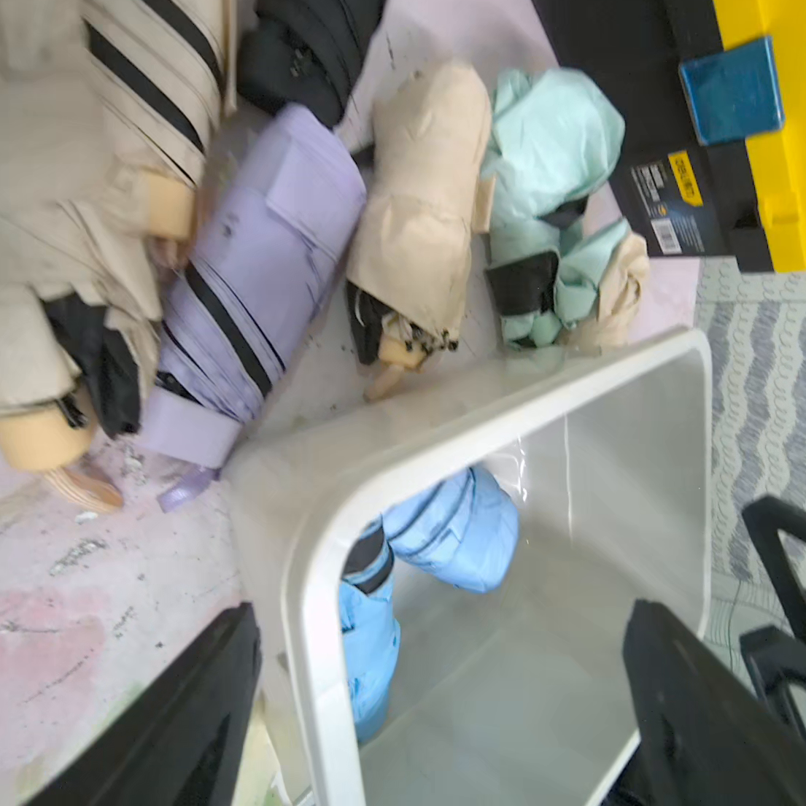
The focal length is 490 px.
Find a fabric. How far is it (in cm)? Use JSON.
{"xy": [411, 248], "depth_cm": 25.9}
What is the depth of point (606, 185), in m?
0.492
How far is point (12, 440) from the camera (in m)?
0.165
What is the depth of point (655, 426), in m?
0.344
